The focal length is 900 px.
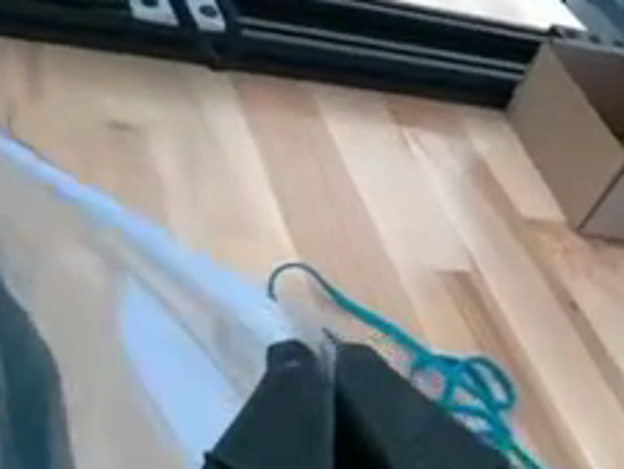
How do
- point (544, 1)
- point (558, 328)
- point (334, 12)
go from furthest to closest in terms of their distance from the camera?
1. point (544, 1)
2. point (334, 12)
3. point (558, 328)

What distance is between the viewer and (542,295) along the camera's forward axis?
1.318 ft

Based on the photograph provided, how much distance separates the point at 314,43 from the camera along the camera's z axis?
18.36 inches

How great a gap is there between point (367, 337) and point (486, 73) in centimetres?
22.8

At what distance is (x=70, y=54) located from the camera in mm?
417

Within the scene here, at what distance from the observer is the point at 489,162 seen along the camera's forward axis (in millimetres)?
476

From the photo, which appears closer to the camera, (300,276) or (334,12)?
(300,276)

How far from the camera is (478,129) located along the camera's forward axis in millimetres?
499

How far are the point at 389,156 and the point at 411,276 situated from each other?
3.44 inches

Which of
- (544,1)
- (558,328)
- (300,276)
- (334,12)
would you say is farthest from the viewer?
(544,1)

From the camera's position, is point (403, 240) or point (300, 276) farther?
point (403, 240)

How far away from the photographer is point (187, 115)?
41.0cm

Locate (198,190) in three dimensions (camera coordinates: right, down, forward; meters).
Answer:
(-0.048, -0.018, 0.372)

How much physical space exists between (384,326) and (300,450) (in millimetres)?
274

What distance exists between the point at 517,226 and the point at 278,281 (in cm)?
14.5

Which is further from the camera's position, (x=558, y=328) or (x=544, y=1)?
(x=544, y=1)

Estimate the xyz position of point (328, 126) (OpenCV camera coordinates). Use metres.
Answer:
(0.007, -0.054, 0.447)

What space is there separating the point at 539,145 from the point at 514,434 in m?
0.203

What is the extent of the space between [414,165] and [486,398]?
0.148 meters

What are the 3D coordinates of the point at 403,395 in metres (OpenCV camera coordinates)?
(0.009, 0.016, 0.089)

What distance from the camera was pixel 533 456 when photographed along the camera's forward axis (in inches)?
12.80

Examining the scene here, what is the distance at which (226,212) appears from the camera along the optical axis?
368 millimetres

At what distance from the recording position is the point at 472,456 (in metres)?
0.076
